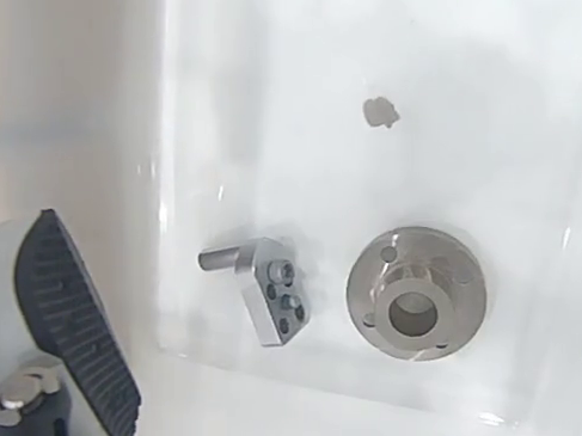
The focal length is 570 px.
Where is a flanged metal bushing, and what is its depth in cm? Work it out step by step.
Location: (415, 293)
Edge pixels: (347, 293), (485, 293)
Size in the image = 485 - 347 = 138 px
Physical size ~ 5.2 cm
Depth = focal length * physical size / size in the image = 570 * 5.2 / 138 = 21.5 cm
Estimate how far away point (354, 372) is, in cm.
24.3
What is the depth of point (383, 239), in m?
0.214
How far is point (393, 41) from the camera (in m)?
0.202
